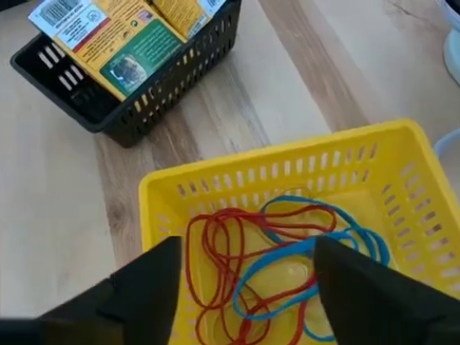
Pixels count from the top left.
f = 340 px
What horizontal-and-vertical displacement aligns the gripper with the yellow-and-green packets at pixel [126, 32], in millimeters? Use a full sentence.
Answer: To face the yellow-and-green packets at pixel [126, 32] head-on, the hand should translate 77 mm left and 78 mm up.
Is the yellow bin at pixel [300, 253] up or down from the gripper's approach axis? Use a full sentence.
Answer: For pointing at the yellow bin at pixel [300, 253], the required vertical shift in the tool frame is down.
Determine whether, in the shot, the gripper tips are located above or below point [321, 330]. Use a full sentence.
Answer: In the shot, the gripper tips are above point [321, 330].
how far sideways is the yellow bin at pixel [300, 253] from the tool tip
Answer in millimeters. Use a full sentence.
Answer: The off-center distance of the yellow bin at pixel [300, 253] from the gripper centerline is 41 mm right.
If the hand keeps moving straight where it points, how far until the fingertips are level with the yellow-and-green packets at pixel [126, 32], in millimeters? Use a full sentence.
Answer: Ignoring sideways offset, the yellow-and-green packets at pixel [126, 32] are ahead of the fingertips along the gripper's axis by 182 mm.
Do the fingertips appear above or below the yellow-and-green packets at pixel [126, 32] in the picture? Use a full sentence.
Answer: In the picture, the fingertips are below the yellow-and-green packets at pixel [126, 32].
